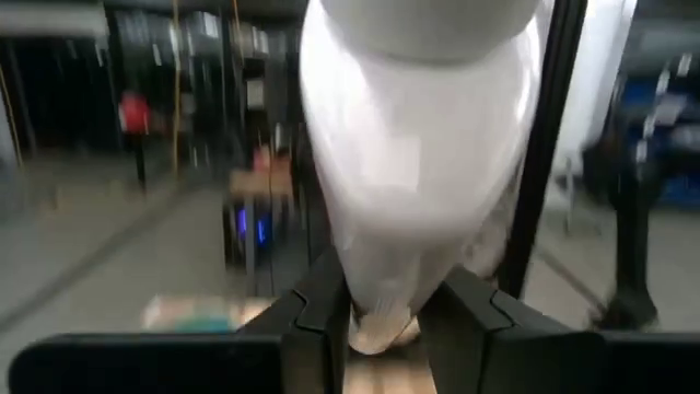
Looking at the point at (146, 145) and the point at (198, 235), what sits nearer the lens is the point at (198, 235).
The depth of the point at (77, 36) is 4.38 metres.
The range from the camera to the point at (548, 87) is 0.55 metres.
